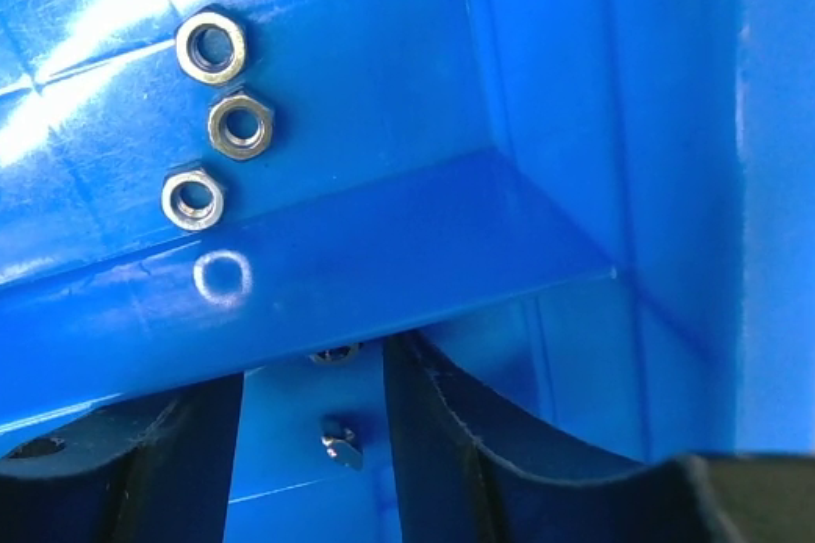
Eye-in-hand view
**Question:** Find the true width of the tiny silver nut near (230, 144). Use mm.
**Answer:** 13 millimeters.

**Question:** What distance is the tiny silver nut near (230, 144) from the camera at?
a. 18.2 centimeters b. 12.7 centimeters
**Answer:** b

